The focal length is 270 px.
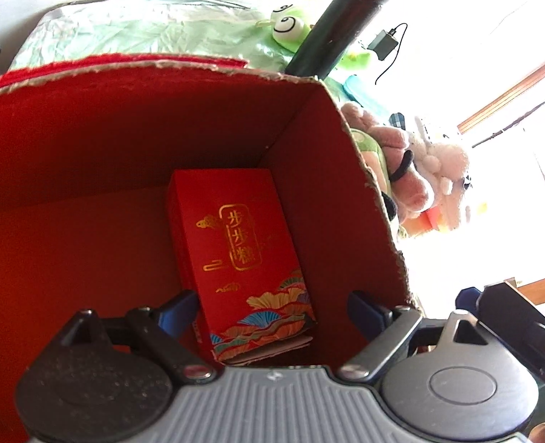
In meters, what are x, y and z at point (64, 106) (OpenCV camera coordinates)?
(-0.106, -0.060, 0.096)

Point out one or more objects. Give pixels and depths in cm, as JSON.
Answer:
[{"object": "big red cardboard box", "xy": [125, 141], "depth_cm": 14.3}]

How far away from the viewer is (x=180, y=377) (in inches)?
2.27

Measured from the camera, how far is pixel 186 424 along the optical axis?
41mm

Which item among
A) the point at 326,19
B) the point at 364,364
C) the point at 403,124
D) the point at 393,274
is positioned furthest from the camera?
the point at 403,124

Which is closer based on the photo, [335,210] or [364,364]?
[364,364]

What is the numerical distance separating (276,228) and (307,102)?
95mm

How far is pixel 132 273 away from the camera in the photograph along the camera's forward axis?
0.180 metres

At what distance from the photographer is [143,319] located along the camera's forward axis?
0.086 m

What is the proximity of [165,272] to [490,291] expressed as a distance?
0.204m

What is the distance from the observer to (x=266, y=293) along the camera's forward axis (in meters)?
0.180

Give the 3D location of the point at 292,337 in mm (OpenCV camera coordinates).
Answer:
(15, 84, 181)

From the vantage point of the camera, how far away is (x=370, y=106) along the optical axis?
0.412 m

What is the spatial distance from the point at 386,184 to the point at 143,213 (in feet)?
0.737

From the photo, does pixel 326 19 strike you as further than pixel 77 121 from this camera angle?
Yes

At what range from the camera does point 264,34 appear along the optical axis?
1.248 ft

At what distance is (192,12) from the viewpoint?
1.085 feet

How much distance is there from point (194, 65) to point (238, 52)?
28.1 cm
